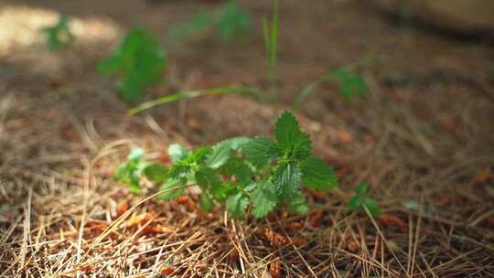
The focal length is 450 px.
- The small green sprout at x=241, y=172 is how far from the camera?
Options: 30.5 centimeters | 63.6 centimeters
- 30.5 centimeters
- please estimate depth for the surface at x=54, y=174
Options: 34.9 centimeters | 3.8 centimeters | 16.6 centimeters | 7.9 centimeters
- 34.9 centimeters
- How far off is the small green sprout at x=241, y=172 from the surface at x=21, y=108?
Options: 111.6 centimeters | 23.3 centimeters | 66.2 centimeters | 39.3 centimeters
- 23.3 centimeters
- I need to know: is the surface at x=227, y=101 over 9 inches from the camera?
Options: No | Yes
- Yes
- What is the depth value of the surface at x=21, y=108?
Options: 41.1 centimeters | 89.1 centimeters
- 41.1 centimeters
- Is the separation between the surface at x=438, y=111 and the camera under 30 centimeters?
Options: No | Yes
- No
